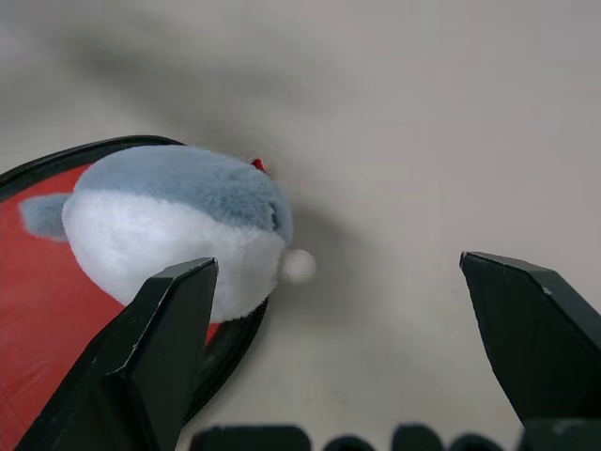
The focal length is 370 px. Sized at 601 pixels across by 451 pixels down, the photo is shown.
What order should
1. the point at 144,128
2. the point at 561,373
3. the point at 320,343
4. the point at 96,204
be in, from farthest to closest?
the point at 144,128 > the point at 320,343 > the point at 96,204 > the point at 561,373

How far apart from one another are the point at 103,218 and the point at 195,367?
73 millimetres

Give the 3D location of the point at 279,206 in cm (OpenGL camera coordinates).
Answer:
(-0.6, 0.7, -14.2)

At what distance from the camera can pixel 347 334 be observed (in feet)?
0.57

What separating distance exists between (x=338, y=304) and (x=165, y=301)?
4.80 inches

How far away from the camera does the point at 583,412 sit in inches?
2.45

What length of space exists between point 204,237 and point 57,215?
0.219ft

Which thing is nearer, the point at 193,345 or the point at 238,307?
the point at 193,345

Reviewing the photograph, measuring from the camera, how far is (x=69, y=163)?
0.724 ft

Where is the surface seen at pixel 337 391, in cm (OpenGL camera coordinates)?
(1.9, -7.4, -16.4)

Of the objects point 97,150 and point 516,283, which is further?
point 97,150

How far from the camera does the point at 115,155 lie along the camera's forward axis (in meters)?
0.14

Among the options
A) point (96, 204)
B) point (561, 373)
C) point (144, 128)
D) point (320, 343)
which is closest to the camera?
point (561, 373)

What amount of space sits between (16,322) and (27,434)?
156mm

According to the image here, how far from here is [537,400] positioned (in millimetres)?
72

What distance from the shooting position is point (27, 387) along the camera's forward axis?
0.16 meters

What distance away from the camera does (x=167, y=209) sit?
127 mm

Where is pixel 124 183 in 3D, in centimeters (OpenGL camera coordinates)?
(-6.2, 1.5, -13.2)

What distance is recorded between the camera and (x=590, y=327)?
0.210 feet

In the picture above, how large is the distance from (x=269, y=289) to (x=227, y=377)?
58mm

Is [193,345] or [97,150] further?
[97,150]

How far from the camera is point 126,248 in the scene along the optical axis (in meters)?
0.13

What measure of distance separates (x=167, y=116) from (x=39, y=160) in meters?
0.08
